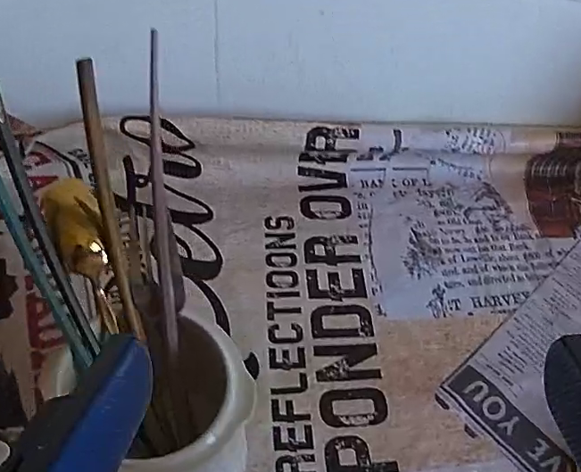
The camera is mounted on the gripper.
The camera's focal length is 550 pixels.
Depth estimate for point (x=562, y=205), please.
About 18.0 inches from the camera.
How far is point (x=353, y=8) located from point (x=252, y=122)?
Close to 4.6 inches.
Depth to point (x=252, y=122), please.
It's 16.3 inches away.
